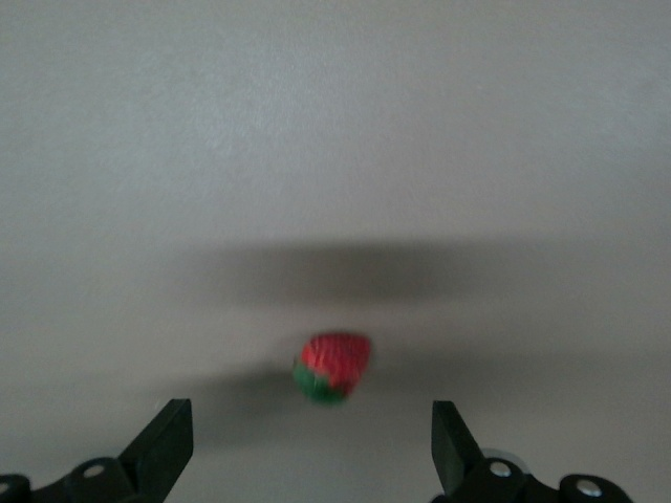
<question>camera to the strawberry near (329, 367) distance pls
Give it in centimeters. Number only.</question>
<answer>18.5</answer>
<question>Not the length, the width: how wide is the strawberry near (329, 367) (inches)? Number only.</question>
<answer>1.2</answer>
